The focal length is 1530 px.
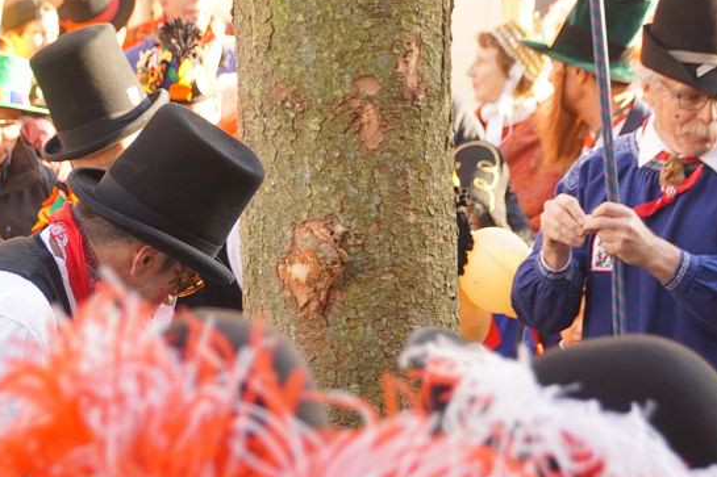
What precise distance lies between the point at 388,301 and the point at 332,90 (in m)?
0.51

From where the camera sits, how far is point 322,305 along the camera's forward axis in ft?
11.8

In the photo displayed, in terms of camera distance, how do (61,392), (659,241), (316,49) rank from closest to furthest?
(61,392)
(316,49)
(659,241)

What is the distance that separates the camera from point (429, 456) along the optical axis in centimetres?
178

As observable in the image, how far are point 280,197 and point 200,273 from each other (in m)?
0.29

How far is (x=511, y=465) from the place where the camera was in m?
1.91

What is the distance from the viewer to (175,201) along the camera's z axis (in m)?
3.45

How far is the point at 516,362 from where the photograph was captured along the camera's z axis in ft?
6.93

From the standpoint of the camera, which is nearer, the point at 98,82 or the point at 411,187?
the point at 411,187

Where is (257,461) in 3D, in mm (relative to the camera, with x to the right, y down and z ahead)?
(-113, 249, 1709)

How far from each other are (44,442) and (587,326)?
334 centimetres

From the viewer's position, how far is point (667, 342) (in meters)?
2.24

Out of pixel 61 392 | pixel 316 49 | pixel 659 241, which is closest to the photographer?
pixel 61 392

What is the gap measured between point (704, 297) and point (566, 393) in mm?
2478

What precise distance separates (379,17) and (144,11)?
8619 mm

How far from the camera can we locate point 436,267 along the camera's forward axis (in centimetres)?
369

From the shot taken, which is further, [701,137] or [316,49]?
[701,137]

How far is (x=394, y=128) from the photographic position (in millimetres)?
3579

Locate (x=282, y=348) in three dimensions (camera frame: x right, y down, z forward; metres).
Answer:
(-0.09, 0.14, 1.89)

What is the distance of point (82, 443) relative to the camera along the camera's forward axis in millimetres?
1710

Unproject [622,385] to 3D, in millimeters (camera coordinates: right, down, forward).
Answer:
(361, 201, 2119)

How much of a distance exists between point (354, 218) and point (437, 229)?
0.73 ft

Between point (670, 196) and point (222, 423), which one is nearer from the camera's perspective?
point (222, 423)
